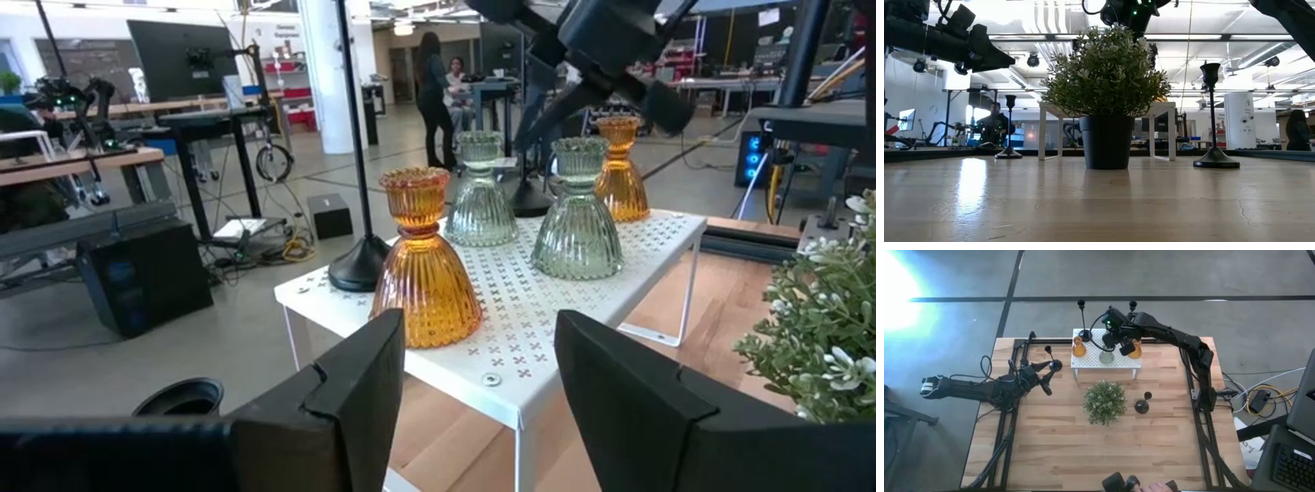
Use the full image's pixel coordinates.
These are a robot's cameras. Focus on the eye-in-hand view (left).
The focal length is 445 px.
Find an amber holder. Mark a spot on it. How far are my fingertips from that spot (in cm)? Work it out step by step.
Where the fingertips would meet: pixel (483, 327), depth ≈ 11.0 cm
Amber holder: pixel (426, 260), depth ≈ 25.5 cm
Ahead = object depth - fingertip depth = 25.5 - 11.0 = 14.5 cm
Right of the fingertips ≈ -1.9 cm
Down from the fingertips ≈ -1.3 cm
Straight-line distance = √(ahead² + right² + down²) = √(14.5² + (-1.9)² + (-1.3)²) = 14.7 cm
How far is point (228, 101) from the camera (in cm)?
287.7
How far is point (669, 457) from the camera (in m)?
0.063
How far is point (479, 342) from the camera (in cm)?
26.3
